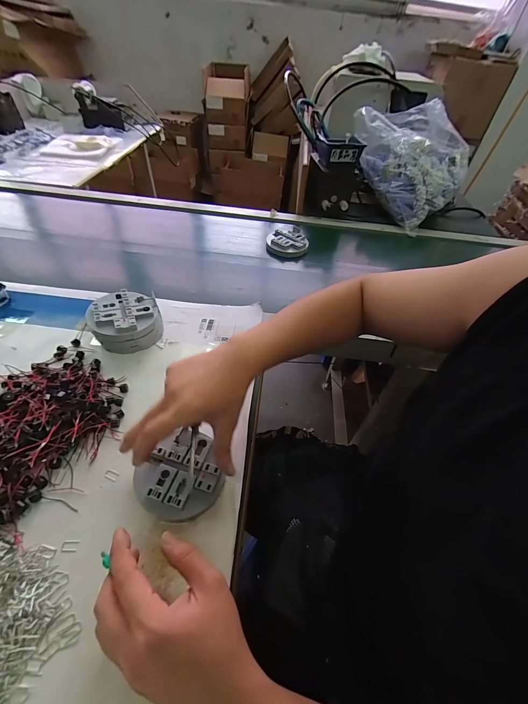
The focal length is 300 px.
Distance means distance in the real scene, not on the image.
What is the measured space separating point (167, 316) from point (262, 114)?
2.358m

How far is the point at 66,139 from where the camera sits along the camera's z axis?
3.683 ft

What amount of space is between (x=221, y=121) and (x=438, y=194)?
6.239 ft

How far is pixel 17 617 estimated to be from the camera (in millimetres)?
265

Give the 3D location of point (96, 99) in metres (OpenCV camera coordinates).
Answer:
(-0.656, -0.992, 1.183)

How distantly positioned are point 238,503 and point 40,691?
210mm

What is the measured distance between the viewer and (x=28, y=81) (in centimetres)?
128.9

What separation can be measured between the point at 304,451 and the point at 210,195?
2.372 metres

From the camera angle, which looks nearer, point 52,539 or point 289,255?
point 52,539

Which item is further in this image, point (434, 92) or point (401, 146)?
point (434, 92)

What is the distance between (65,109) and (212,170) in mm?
1144

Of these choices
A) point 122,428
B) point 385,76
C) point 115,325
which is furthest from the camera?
point 385,76

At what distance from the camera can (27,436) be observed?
35.4 centimetres

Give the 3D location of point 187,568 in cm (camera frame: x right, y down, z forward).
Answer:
(-6.7, 19.1, 26.6)

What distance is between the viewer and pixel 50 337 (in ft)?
1.610

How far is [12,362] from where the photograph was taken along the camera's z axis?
0.457 metres

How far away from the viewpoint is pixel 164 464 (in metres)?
0.353

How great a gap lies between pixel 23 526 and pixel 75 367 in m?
0.208

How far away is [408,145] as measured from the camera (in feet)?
2.723

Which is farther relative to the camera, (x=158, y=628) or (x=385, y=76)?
(x=385, y=76)

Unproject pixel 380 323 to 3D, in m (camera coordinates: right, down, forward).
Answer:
(0.152, -0.037, 0.392)

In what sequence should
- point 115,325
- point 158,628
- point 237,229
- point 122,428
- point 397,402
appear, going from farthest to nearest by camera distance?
1. point 237,229
2. point 397,402
3. point 115,325
4. point 122,428
5. point 158,628

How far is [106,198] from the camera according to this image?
865mm
